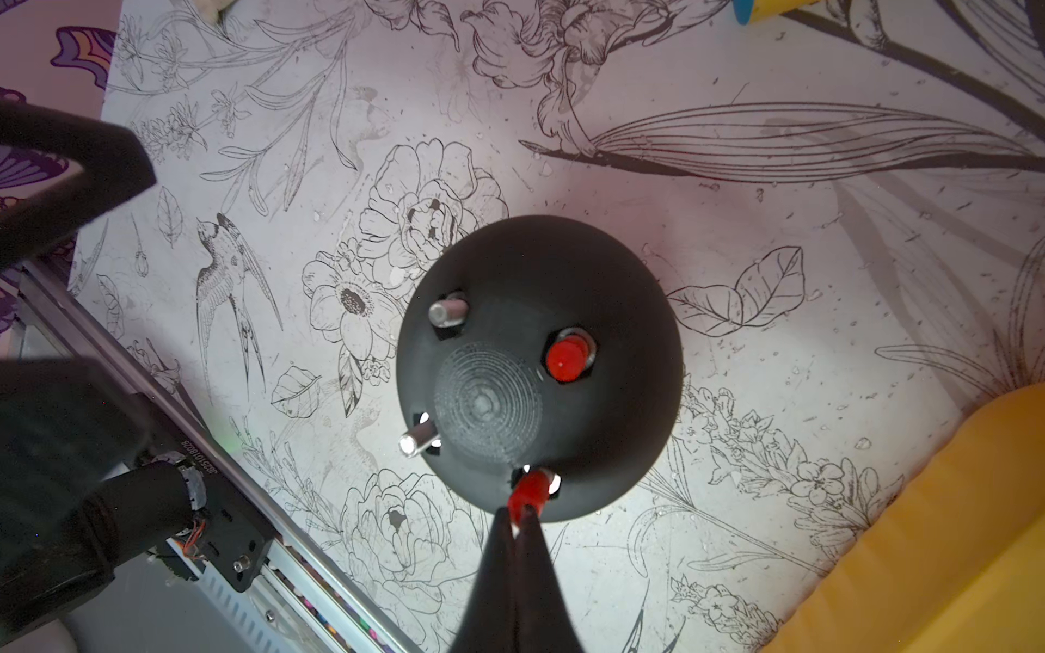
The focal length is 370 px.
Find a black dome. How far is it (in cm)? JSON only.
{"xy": [610, 295], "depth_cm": 11.5}
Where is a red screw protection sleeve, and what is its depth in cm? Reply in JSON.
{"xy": [567, 357], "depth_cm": 9.4}
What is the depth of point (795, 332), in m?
0.183
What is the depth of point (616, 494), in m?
0.121
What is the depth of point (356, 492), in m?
0.284
